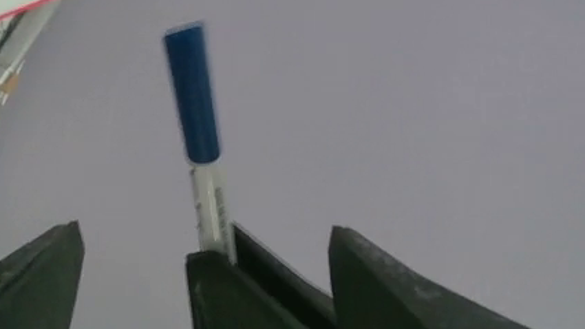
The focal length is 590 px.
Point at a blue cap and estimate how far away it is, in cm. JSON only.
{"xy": [186, 37], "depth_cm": 16.1}
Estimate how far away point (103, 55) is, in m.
0.86
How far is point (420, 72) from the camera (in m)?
0.85
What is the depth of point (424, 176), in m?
0.84
